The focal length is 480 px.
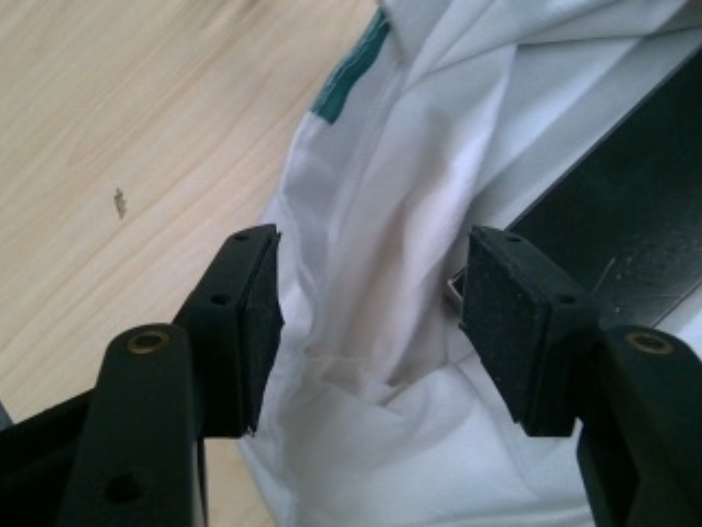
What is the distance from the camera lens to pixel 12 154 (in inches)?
10.10

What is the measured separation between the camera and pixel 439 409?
0.162 m

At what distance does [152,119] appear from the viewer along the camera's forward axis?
24.3 cm

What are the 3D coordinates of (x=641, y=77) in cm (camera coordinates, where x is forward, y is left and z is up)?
(20.0, -12.2, 7.8)

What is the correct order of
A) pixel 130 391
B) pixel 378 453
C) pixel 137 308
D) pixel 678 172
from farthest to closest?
1. pixel 137 308
2. pixel 378 453
3. pixel 678 172
4. pixel 130 391

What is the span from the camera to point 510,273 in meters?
0.091

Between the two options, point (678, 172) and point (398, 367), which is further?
point (398, 367)

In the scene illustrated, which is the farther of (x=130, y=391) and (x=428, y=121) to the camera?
(x=428, y=121)

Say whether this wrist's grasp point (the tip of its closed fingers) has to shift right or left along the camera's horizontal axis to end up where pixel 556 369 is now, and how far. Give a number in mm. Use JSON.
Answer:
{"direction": "right", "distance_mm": 27}

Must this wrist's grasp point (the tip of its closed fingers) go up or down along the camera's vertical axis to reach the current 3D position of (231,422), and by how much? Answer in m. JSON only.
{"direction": "down", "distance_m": 0.026}

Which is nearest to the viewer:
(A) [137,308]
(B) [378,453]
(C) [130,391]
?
(C) [130,391]

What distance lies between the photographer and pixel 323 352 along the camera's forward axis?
0.195 metres

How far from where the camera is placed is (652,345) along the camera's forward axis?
0.244 feet

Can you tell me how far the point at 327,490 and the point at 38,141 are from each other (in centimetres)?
23.6

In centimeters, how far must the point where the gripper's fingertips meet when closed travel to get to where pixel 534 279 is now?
3.6

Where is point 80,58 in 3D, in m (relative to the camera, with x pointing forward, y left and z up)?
(0.258, 0.149, 0.113)

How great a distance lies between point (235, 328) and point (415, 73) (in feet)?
0.446

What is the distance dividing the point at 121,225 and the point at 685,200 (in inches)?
9.21

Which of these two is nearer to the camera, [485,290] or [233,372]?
[233,372]

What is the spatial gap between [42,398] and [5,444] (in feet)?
0.661

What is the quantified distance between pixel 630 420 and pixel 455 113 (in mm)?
154

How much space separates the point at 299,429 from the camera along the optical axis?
166mm

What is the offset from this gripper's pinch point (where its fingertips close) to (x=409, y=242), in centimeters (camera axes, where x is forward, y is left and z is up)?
(6.6, -1.4, 1.0)

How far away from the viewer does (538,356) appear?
0.269 ft

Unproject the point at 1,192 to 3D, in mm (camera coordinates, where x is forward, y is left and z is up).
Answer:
(254, 191, 39)

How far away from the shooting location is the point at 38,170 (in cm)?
25.2

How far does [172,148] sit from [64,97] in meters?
0.076
